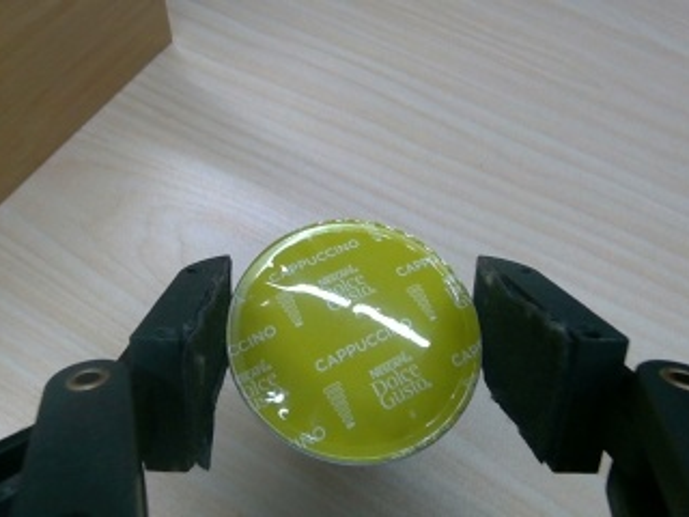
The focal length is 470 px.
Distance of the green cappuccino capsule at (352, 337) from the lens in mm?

81

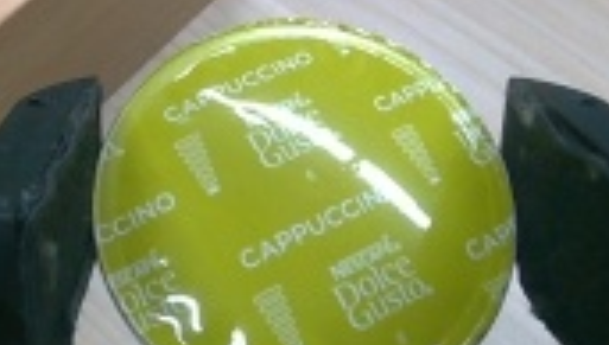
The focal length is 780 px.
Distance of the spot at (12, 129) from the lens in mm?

82

